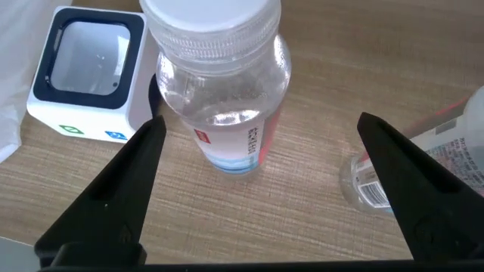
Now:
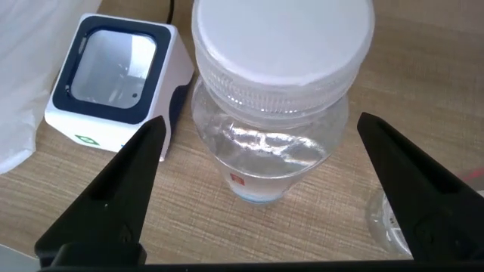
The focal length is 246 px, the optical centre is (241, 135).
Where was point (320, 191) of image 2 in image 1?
[296, 162]
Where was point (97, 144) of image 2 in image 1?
[82, 133]
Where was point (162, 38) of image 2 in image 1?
[135, 25]
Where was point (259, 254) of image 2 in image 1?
[242, 223]
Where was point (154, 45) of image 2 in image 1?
[129, 33]
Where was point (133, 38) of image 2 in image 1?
[108, 28]
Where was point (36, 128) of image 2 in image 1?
[20, 123]
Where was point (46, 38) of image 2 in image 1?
[21, 32]
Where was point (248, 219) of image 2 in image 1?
[231, 193]
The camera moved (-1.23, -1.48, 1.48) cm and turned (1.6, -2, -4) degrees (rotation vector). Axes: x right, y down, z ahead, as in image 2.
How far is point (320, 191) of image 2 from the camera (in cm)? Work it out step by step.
Match in image 1: (296, 162)
Lens distortion: small
Corrected for the turn = (296, 162) rotated by (-1.6, 2, 4) degrees = (303, 173)
Disparity in y = 173 - 191 = -18 px
Pixels from centre = 173 - 135 = 38 px
Depth = (focal length * move down - pixels from centre * move ahead) / disparity = (246 * (-1.48) - 38 * 1.48) / (-18) = (-364.08 - 56.24) / (-18) = -420.32 / (-18) = 23.4 cm
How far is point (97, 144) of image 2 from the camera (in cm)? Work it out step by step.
Match in image 1: (82, 133)
Lens distortion: small
Corrected for the turn = (82, 133) rotated by (-1.6, 2, 4) degrees = (94, 129)
Disparity in y = 129 - 144 = -15 px
Pixels from centre = 129 - 135 = -6 px
Depth = (focal length * move down - pixels from centre * move ahead) / disparity = (246 * (-1.48) - (-6) * 1.48) / (-15) = (-364.08 - (-8.88)) / (-15) = -355.2 / (-15) = 23.7 cm
